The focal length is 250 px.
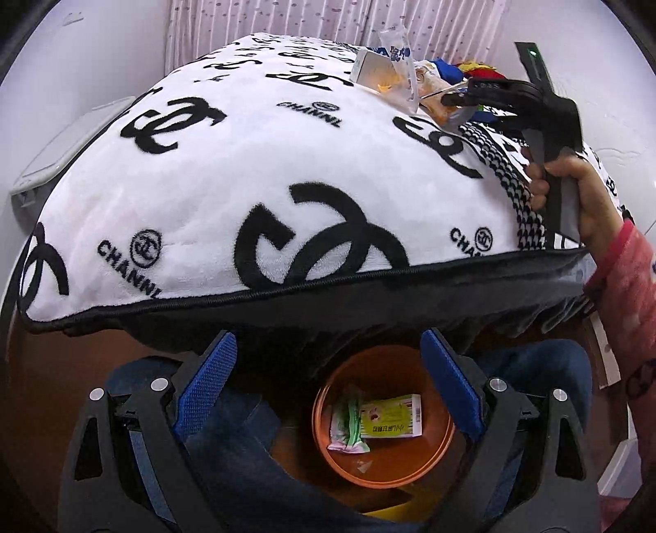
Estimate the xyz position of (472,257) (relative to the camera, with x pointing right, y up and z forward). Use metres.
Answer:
(0.123, 0.008, 0.194)

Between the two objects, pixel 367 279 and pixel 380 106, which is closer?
pixel 367 279

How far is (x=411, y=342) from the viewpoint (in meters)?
0.384

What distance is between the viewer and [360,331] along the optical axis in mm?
298

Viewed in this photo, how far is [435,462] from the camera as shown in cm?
27.4

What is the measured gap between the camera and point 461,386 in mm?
71

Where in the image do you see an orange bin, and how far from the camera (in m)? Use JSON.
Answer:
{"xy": [435, 455], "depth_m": 0.290}

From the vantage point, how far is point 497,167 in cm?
25.1

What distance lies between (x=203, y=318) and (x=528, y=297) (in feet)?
1.418

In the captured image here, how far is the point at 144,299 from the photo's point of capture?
139 millimetres

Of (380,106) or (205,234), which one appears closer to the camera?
(205,234)

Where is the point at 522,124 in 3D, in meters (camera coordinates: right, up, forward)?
(0.231, 0.171, 0.200)

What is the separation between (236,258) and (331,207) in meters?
0.069

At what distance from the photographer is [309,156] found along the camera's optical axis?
167mm

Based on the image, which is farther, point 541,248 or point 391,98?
point 391,98

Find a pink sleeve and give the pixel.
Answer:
[627, 295]

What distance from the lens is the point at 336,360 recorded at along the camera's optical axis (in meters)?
0.367

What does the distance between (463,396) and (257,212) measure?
14.5cm

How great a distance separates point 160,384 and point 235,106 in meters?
0.230
